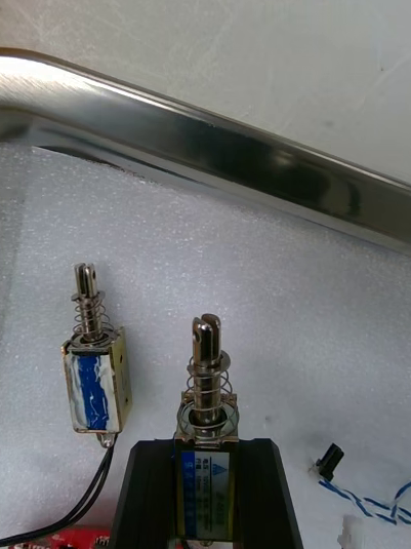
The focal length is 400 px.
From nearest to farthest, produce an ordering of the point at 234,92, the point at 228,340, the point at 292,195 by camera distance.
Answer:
the point at 292,195
the point at 234,92
the point at 228,340

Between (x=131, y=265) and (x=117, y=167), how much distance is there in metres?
0.03

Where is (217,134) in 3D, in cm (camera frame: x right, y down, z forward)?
(0.3, -2.9, 8.3)

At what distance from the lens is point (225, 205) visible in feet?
0.39

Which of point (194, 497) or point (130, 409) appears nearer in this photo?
point (194, 497)

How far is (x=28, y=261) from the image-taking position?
12.4cm

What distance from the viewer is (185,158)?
8.5cm

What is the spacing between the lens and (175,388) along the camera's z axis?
0.14 metres

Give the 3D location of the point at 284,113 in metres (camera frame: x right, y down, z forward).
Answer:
(0.022, -0.045, 0.111)

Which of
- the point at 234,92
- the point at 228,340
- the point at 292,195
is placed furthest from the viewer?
the point at 228,340

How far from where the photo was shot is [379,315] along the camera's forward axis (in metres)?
0.13

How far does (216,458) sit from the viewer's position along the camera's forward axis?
0.305ft

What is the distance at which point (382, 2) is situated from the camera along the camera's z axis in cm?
10.1

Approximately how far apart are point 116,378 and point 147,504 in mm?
45

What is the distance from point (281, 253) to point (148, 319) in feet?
0.15

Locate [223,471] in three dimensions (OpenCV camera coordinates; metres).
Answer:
(0.004, 0.045, 0.093)

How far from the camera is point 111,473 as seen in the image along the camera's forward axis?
0.15 metres

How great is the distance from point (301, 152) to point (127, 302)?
0.237 feet

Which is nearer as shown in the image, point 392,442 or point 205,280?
point 205,280

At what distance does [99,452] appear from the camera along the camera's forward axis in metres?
0.15

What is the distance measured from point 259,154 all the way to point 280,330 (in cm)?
6.6

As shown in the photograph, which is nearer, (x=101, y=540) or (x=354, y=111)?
(x=354, y=111)

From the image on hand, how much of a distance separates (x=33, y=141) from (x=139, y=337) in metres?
0.07
